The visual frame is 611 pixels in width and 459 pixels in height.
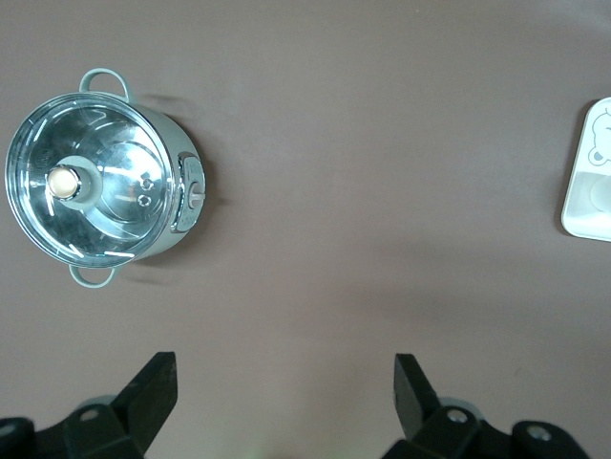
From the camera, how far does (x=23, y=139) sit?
0.511 metres

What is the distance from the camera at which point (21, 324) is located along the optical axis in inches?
27.10

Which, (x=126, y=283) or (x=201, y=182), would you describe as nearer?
(x=201, y=182)

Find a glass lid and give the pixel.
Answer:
[94, 182]

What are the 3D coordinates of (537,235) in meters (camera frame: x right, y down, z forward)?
(0.383, 0.003, 0.612)

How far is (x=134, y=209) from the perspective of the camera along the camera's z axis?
0.591 meters

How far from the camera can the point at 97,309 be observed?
0.676 m

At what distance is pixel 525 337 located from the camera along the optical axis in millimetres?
635

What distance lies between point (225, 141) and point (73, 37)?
0.309 m

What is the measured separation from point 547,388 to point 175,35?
0.877 meters

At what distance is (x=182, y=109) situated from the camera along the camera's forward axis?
621 millimetres

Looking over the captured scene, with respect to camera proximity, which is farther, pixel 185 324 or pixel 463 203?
pixel 185 324

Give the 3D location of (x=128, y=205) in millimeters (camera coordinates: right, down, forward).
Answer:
(-289, -46, 592)

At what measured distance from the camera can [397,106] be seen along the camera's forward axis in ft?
1.970

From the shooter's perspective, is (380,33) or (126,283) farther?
(126,283)

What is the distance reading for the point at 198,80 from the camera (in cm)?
61.4

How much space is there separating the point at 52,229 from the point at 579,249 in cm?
83.0

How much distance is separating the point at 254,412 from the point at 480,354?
0.421m

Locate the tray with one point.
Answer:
(588, 182)
